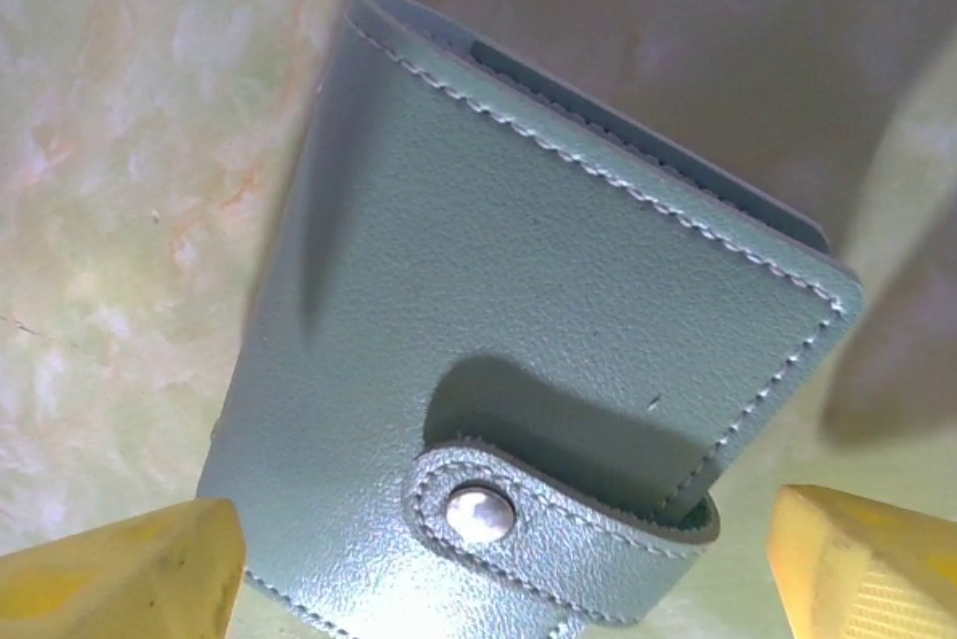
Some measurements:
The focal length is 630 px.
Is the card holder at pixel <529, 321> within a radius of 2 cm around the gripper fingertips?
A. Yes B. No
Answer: B. No
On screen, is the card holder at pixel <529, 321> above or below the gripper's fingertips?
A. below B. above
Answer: B. above
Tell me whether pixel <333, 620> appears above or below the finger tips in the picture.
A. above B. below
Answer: B. below
